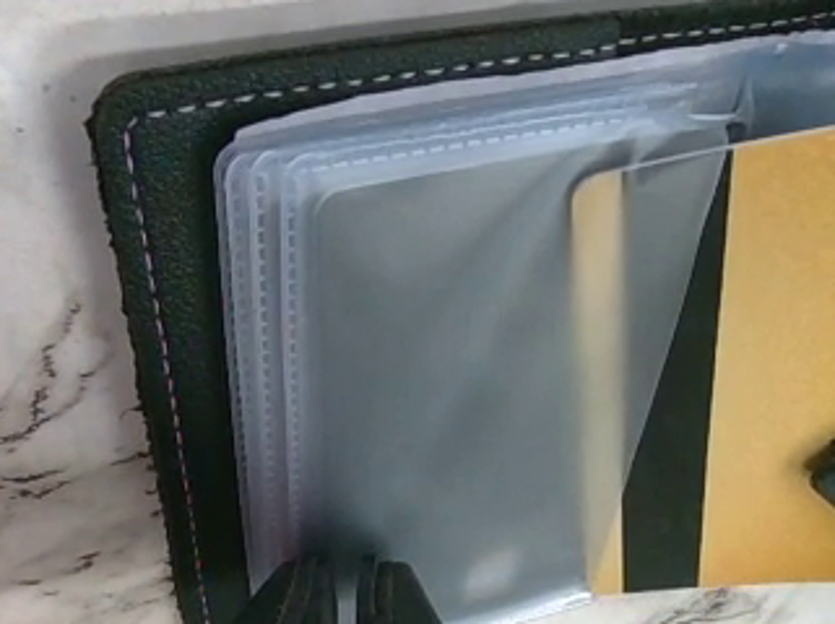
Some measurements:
The card holder at 165,123 sits three inches from the gripper's fingertips.
